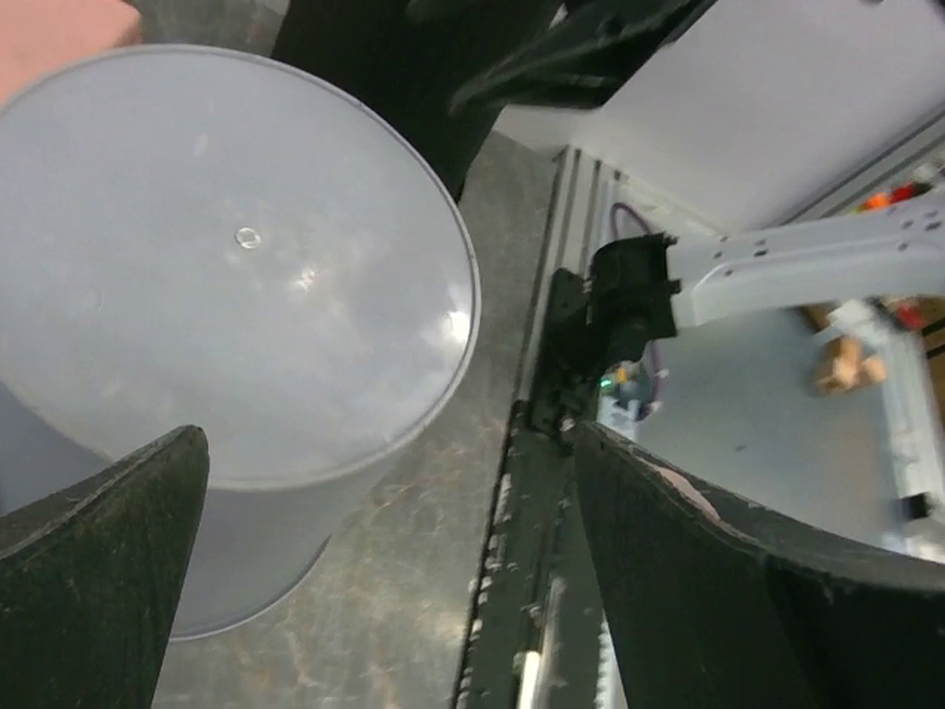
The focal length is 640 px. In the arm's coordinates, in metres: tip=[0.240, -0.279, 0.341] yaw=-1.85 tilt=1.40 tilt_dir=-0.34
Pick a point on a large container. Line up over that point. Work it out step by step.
Large container: pixel (208, 265)
Where the gripper would land: (269, 563)
Error right in the picture ≈ -0.045 m
Error up in the picture ≈ 0.082 m
Picture right, in the arm's axes = (cos(yaw), sin(yaw)) = (cos(-1.85), sin(-1.85)) = (-0.276, -0.961)
Picture up, in the arm's axes = (-sin(yaw), cos(yaw)) = (0.961, -0.276)
Move = error right × picture right + error up × picture up = -0.045 × (-0.276, -0.961) + 0.082 × (0.961, -0.276) = (0.091, 0.021) m
Goal = tip + move = (0.240, -0.279) + (0.091, 0.021) = (0.331, -0.258) m
Length of the move = √(0.091² + 0.021²) = 0.093 m
Lined up before the move (within 0.02 m)? 0.093 ≥ 0.02, so no
